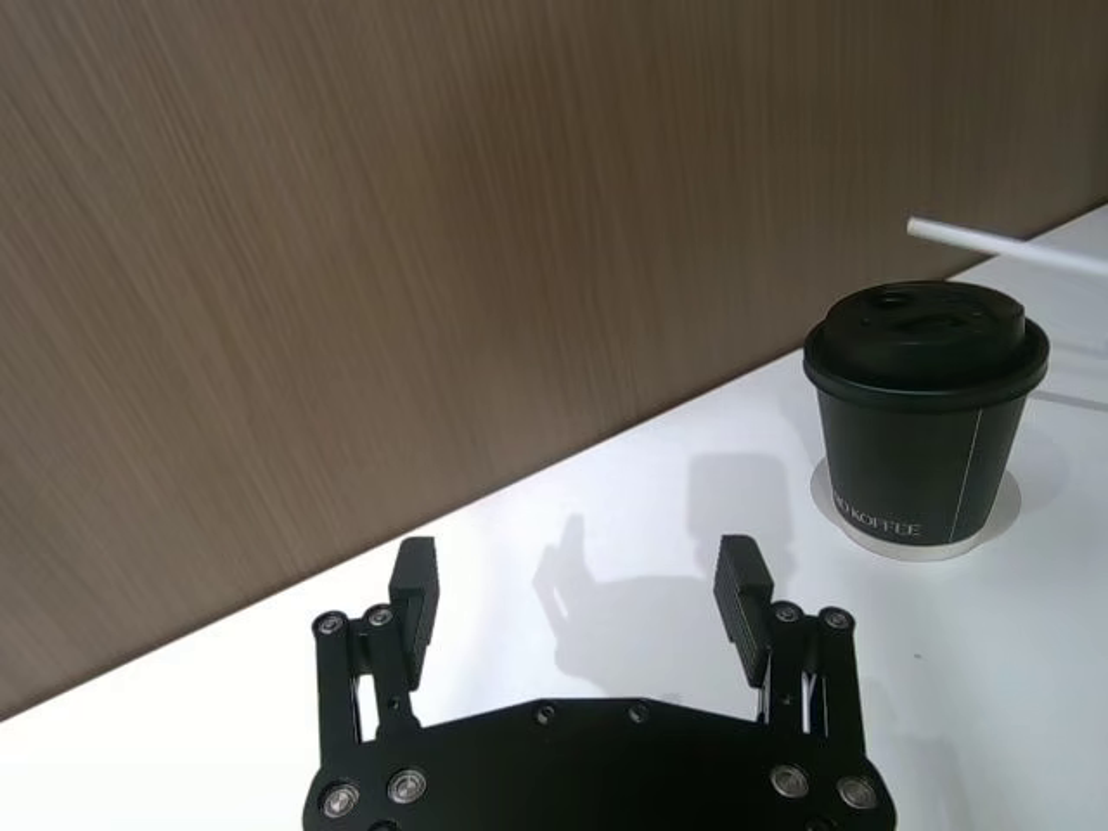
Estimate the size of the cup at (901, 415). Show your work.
Actual span ~ 11.5 cm
Edge pixels: (853, 538), (954, 284)
Span in the image = sqrt((954 - 853)**2 + (538 - 284)**2) = 273 px
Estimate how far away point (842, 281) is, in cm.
49.1
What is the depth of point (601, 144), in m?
0.366
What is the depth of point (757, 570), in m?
0.156
